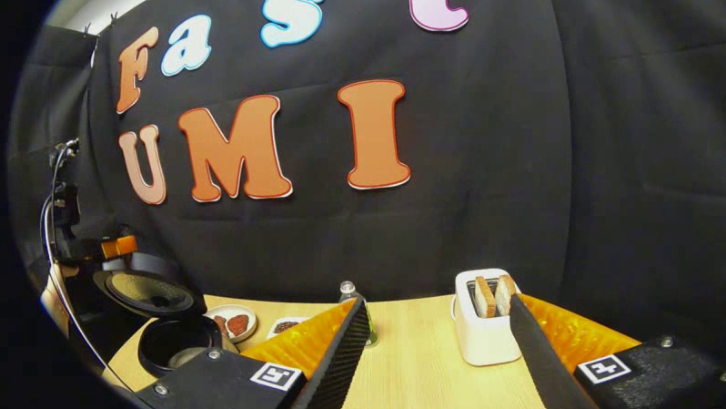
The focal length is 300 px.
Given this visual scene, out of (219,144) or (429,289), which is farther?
(429,289)

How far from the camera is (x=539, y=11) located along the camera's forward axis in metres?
0.576

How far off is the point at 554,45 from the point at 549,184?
506 millimetres

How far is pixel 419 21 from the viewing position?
2.083ft

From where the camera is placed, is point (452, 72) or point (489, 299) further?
point (452, 72)

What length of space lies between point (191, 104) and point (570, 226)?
1.292m

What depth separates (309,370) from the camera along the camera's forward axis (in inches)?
3.60

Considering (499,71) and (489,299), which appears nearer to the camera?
(489,299)

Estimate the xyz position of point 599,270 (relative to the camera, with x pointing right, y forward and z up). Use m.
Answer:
(0.679, 0.633, -0.257)

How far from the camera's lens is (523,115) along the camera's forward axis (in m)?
0.688

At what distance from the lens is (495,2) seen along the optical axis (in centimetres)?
58.9

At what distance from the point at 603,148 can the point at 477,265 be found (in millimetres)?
558

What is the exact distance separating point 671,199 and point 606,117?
0.321 m

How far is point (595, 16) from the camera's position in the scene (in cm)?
44.5

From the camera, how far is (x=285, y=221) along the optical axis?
33.65 inches

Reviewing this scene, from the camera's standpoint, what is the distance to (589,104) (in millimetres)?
588

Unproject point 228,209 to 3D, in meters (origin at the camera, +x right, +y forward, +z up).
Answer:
(-0.432, 0.859, -0.031)

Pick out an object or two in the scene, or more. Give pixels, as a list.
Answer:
- table [440, 402]
